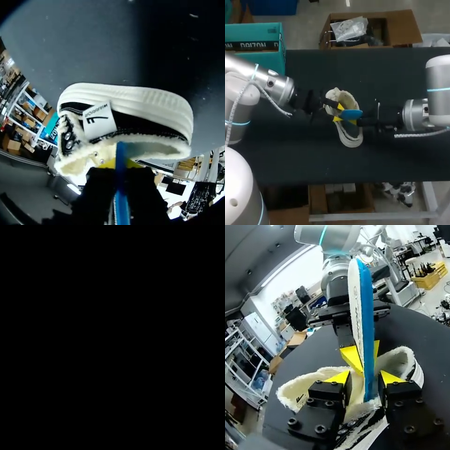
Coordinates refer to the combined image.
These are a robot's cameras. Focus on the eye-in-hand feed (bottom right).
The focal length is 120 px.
> Depth reading at the blue insole at (363,308)?
roughly 0.3 ft
> What is the depth value of point (268,362)?
roughly 11.2 ft
> How far is point (293,286) from where the picture was taken?
roughly 14.0 ft
